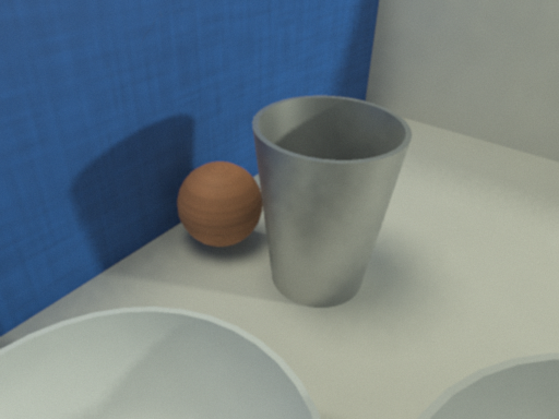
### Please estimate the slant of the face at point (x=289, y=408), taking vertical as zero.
25°

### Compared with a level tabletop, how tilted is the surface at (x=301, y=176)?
83°

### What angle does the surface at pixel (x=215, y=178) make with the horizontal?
21°

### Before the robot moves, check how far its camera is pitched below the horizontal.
34°

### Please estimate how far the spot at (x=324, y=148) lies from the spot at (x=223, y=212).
7 cm

